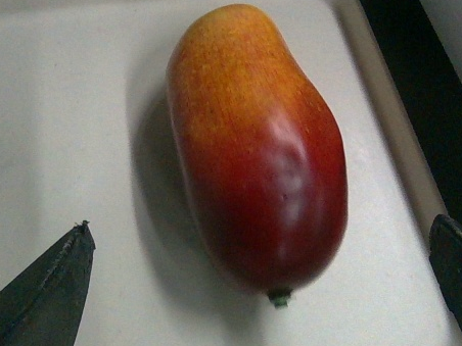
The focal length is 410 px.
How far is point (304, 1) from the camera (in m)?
0.220
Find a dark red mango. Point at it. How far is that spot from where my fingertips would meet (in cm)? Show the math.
Where the fingertips would meet: at (257, 241), depth ≈ 10.0 cm
Dark red mango: at (256, 148), depth ≈ 12.5 cm
Forward = object depth − fingertip depth = 12.5 − 10.0 = 2.5 cm
Right of the fingertips ≈ 0.2 cm
Down from the fingertips ≈ -2.3 cm
Straight-line distance = √(forward² + right² + down²) = √(2.5² + 0.2² + (-2.3)²) = 3.4 cm
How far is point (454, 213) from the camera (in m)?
0.171
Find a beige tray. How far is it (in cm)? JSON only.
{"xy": [8, 119], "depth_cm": 18.7}
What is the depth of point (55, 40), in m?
0.206
